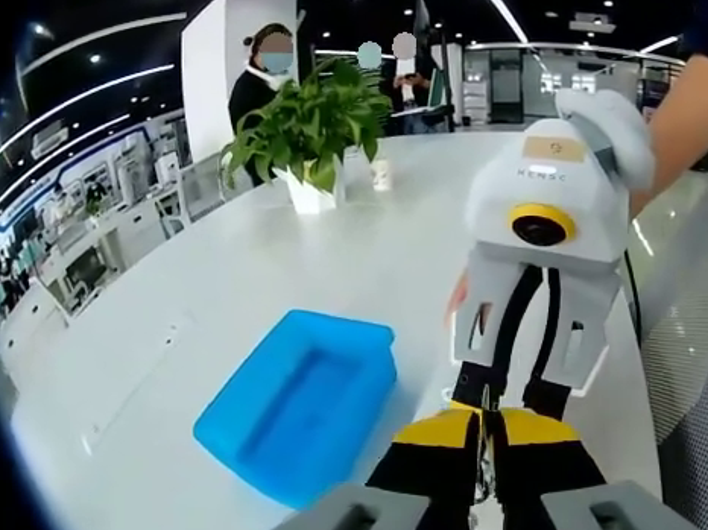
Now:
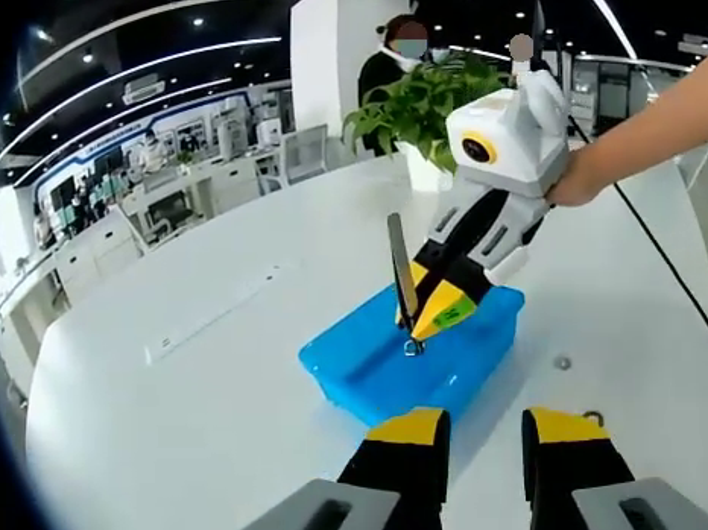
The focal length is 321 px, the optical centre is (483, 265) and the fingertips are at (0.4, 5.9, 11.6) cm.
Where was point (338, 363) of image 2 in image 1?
[231, 433]
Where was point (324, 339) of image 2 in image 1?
[216, 406]
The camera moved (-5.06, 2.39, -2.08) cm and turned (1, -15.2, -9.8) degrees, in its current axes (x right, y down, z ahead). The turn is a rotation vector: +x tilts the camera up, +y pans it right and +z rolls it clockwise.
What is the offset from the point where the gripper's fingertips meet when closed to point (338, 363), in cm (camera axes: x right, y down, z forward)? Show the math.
Match in image 1: (231, 433)
Lens distortion: too large to triangulate
Depth by eye ≈ 24.8 cm
Right of the camera ≈ -12.6 cm
Down from the camera ≈ 8.5 cm
From the fingertips = (right, down, depth) - fingertips = (-12.6, 8.5, 24.8) - (0.4, 5.9, 11.6) = (-13.0, 2.6, 13.2) cm
If I closed now, would that point be between the fingertips? no
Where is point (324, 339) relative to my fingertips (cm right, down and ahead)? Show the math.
Match in image 1: (216, 406)
Lens distortion: too large to triangulate
Depth by eye ≈ 23.4 cm
Right of the camera ≈ -13.0 cm
Down from the camera ≈ 6.0 cm
From the fingertips = (right, down, depth) - fingertips = (-13.0, 6.0, 23.4) - (0.4, 5.9, 11.6) = (-13.4, 0.1, 11.8) cm
If I closed now, would that point be between the fingertips? no
